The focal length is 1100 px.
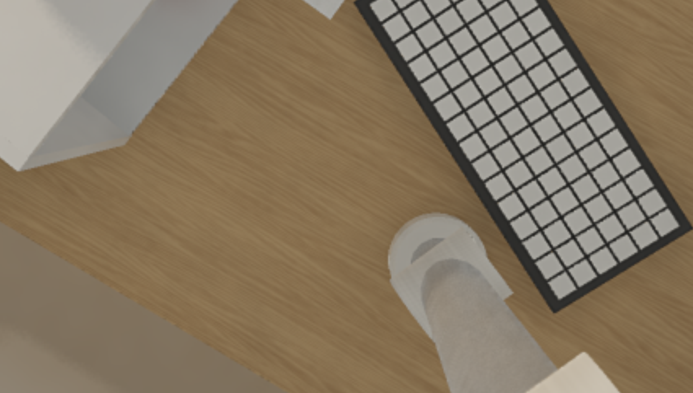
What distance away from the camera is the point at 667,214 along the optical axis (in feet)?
2.946

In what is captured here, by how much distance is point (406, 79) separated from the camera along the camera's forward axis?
88.9cm

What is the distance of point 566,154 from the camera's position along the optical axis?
0.893 meters

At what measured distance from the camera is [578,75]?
2.910 ft

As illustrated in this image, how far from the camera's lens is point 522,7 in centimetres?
88.2

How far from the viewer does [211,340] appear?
0.923 metres

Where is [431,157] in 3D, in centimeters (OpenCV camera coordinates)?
(6.9, -3.2, 90.9)

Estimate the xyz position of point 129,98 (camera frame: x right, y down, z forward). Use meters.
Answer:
(-0.178, -0.080, 0.892)

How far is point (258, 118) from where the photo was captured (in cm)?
90.5

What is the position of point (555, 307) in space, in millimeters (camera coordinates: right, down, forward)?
(168, 89, 908)

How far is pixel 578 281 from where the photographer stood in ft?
2.962

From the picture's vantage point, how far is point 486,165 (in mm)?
893
